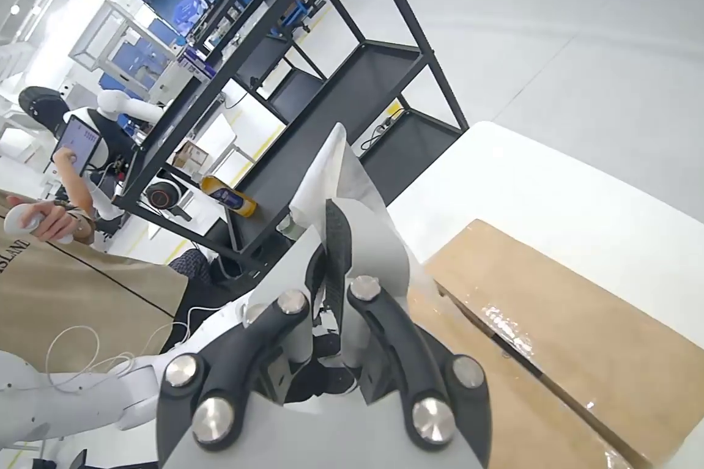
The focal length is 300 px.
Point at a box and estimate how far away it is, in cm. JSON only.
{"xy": [632, 377], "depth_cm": 25.2}
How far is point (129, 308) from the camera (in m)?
0.674
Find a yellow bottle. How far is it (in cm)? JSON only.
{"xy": [230, 198], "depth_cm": 87.8}
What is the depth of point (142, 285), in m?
0.724
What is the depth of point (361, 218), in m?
0.103
